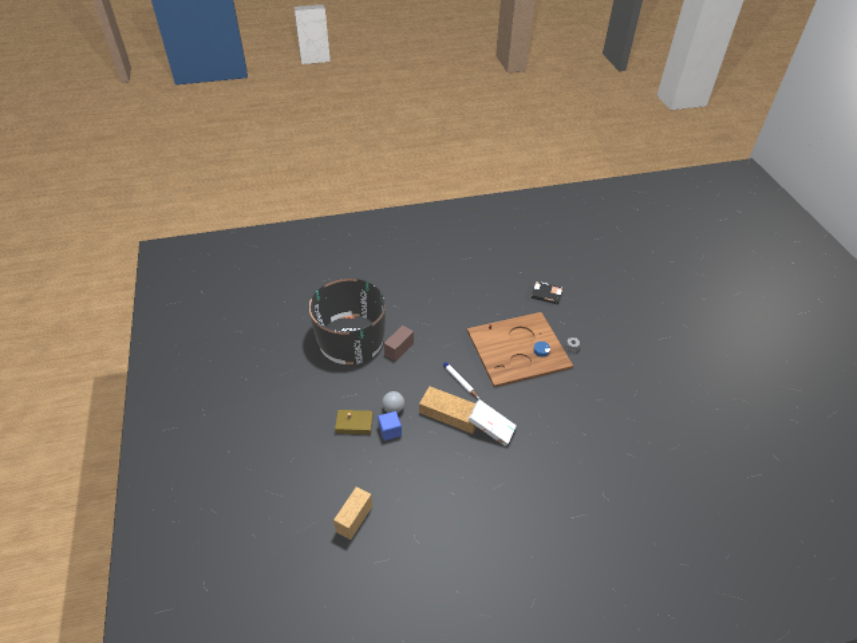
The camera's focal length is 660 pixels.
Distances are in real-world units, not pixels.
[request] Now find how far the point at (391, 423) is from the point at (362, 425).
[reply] 5.7 cm
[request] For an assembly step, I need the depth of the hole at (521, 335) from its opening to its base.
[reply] 0.6 cm
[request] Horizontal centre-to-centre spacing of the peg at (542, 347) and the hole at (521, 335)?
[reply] 5.2 cm
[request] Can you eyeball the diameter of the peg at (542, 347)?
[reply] 3.1 cm
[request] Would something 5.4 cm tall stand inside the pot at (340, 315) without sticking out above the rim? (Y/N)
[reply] Y
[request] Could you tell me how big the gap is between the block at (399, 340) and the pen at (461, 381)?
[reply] 8.0 cm
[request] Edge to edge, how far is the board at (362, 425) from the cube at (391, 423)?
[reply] 1.2 cm
